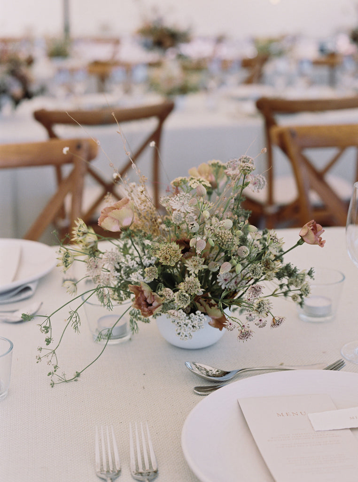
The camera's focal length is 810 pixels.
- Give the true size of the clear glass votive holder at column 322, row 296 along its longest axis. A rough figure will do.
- Approx. 8 cm
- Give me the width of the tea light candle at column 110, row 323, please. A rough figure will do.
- Approx. 4 cm
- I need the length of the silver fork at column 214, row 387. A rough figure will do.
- Approx. 17 cm
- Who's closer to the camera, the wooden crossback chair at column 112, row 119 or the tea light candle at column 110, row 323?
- The tea light candle
